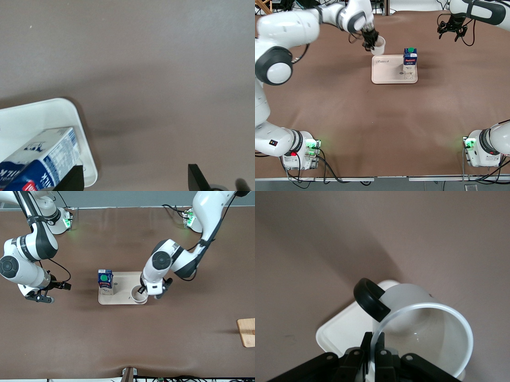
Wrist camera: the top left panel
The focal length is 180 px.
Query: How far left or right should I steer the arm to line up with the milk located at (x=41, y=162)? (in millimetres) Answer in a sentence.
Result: Compared with the fingertips, the milk located at (x=41, y=162) sits off to the side by 154 millimetres to the left.
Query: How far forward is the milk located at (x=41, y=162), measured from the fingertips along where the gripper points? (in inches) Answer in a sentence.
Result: The forward distance from the fingertips along the approach axis to the milk located at (x=41, y=162) is 4.2 inches.
